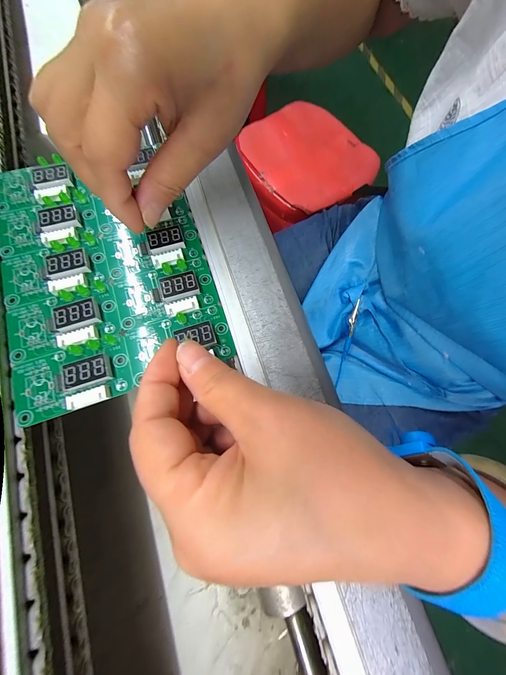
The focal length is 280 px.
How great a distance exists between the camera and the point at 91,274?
7.23 inches

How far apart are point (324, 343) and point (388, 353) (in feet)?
0.291

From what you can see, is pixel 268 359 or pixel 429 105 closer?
pixel 268 359

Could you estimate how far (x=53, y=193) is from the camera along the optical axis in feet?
0.637

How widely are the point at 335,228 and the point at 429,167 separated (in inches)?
7.49

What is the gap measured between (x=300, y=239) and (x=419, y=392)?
23.9 centimetres

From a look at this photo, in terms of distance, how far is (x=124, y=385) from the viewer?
0.547ft

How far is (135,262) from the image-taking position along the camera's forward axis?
0.615 feet

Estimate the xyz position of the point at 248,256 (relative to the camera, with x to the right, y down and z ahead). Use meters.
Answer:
(-0.002, -0.054, 0.179)

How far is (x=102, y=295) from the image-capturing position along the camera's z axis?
0.181 meters

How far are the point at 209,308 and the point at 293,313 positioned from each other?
55mm

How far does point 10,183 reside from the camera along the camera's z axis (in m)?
0.202

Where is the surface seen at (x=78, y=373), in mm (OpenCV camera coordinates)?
(-97, 20, 160)

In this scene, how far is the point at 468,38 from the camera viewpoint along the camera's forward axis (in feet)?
0.517

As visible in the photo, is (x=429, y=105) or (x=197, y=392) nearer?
(x=197, y=392)

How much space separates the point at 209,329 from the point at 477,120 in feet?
0.641

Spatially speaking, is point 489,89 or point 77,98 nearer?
point 77,98

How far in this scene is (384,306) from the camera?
289 millimetres

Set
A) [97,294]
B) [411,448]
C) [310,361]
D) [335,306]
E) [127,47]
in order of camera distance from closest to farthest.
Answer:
1. [127,47]
2. [411,448]
3. [310,361]
4. [97,294]
5. [335,306]

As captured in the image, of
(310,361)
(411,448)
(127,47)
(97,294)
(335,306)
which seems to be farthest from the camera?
(335,306)

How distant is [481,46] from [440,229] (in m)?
0.121

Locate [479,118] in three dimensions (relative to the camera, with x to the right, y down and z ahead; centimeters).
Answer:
(12.9, -12.4, 14.3)

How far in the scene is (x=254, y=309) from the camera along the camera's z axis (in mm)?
169
